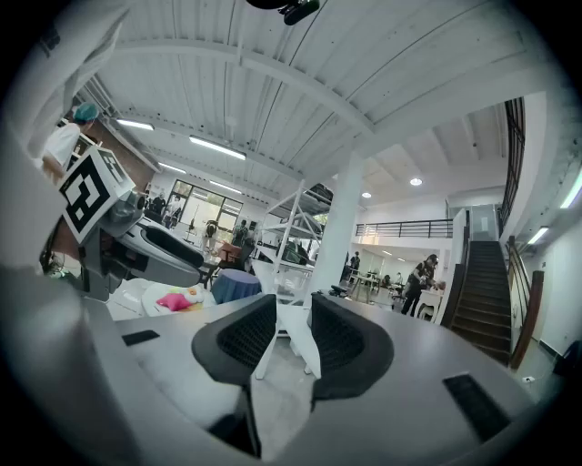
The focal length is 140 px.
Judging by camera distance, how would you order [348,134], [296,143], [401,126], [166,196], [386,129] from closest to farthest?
[401,126] < [386,129] < [348,134] < [296,143] < [166,196]

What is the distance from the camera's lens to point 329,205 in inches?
71.03

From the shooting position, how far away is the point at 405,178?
5324 millimetres

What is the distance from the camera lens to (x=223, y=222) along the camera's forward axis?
523.5 cm

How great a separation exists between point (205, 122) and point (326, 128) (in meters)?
2.265

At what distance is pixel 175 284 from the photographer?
4.51 inches

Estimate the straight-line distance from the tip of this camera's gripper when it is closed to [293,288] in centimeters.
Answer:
187.7

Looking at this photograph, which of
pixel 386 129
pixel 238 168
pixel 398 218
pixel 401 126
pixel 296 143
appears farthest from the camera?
pixel 398 218

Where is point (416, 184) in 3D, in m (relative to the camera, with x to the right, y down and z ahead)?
(5.598, -1.978, 4.854)

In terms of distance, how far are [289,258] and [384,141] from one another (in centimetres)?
182.4

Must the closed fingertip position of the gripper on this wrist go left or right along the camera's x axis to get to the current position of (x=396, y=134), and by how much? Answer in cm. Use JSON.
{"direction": "right", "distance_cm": 115.4}

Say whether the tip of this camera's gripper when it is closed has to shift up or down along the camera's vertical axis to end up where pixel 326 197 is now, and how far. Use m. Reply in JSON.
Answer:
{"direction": "up", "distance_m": 0.447}

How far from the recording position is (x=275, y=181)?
13.293 ft

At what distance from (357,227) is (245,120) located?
8.184m

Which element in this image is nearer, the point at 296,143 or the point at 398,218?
the point at 296,143

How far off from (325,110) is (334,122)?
0.706ft

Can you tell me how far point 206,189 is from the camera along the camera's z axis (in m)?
5.043

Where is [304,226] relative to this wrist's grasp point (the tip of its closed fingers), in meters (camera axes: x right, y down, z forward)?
(0.156, -0.076, 1.649)

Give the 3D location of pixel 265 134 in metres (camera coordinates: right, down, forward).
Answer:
(-0.486, -1.656, 2.139)

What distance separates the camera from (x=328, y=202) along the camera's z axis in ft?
5.819

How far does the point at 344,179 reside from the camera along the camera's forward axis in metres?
1.640

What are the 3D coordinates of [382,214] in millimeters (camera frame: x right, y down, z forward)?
(5125, -775, 7040)

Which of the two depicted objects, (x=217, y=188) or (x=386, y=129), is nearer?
(x=386, y=129)

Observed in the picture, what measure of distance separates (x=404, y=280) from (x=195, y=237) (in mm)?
9092

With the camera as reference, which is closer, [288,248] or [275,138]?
[288,248]

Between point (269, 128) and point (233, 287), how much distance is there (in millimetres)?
2404

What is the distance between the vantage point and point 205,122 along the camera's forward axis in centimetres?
201.4
